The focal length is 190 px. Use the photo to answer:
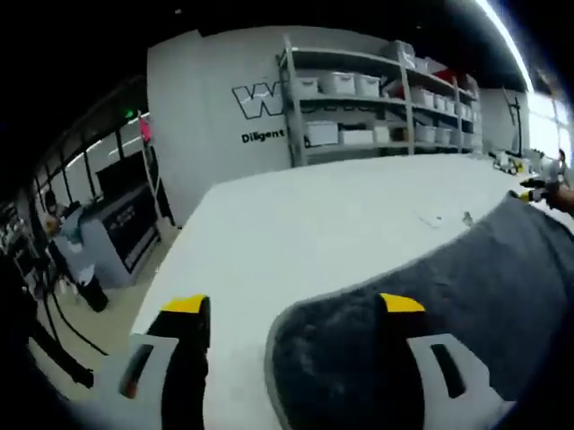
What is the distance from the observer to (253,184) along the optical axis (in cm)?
62.7

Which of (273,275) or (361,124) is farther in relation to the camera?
(361,124)

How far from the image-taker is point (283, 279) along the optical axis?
212mm

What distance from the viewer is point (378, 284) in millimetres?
170

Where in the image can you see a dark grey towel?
(448, 296)

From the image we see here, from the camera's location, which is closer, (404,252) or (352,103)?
(404,252)

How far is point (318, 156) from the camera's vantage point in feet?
7.779

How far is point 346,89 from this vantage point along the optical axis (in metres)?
1.595

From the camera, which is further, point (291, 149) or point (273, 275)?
point (291, 149)

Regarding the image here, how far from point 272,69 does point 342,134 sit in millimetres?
1243

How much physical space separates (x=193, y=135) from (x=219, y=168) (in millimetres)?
545

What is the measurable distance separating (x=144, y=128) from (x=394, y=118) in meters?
3.462

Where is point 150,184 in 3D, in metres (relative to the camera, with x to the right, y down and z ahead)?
(-1.653, -0.356, 1.782)

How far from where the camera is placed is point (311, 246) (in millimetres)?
263

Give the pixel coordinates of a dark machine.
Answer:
(117, 225)

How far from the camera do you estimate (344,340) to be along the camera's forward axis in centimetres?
12.3

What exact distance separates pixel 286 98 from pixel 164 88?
156.9cm

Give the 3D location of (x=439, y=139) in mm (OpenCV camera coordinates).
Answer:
(2464, -1244, 2259)

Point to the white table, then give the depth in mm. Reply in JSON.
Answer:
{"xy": [305, 216], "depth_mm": 353}

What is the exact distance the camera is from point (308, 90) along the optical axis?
5.577ft
